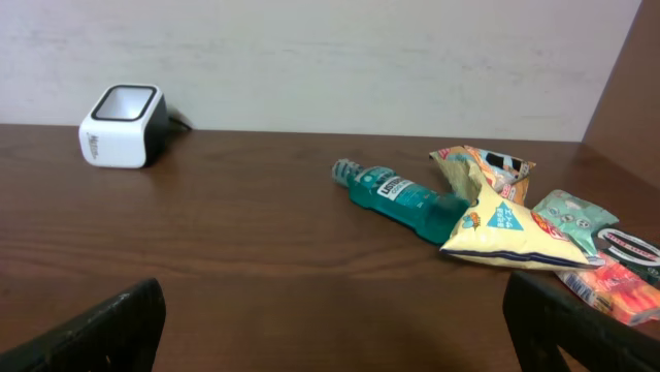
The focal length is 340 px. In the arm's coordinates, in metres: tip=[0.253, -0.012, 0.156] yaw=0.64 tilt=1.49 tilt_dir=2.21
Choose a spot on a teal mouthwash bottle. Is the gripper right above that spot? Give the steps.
Teal mouthwash bottle: pixel (401, 196)
Spot straight below the gripper: below the image
Error right in the image ≈ 0.089 m
Error up in the image ≈ 0.269 m
Image right, in the arm's axes = (cos(yaw), sin(yaw)) = (cos(0.64), sin(0.64)) = (0.802, 0.597)
Image up, in the arm's axes = (-sin(yaw), cos(yaw)) = (-0.597, 0.802)
Move = error right × image right + error up × image up = 0.089 × (0.802, 0.597) + 0.269 × (-0.597, 0.802) = (-0.089, 0.269) m
Target = tip + move = (0.253, -0.012) + (-0.089, 0.269) = (0.164, 0.257) m
Length of the move = √((-0.089)² + 0.269²) = 0.283 m
Lined up (within 0.02 m)? 0.283 ≥ 0.02, so no
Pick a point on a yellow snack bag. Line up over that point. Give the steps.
Yellow snack bag: pixel (506, 223)
Spot straight below the gripper: below the image
Error right in the image ≈ 0.173 m
Error up in the image ≈ 0.193 m
Image right, in the arm's axes = (cos(yaw), sin(yaw)) = (cos(0.64), sin(0.64)) = (0.802, 0.597)
Image up, in the arm's axes = (-sin(yaw), cos(yaw)) = (-0.597, 0.802)
Move = error right × image right + error up × image up = 0.173 × (0.802, 0.597) + 0.193 × (-0.597, 0.802) = (0.024, 0.258) m
Target = tip + move = (0.253, -0.012) + (0.024, 0.258) = (0.277, 0.246) m
Length of the move = √(0.024² + 0.258²) = 0.259 m
Lined up to begin with (within 0.02 m)? 0.259 ≥ 0.02, so no
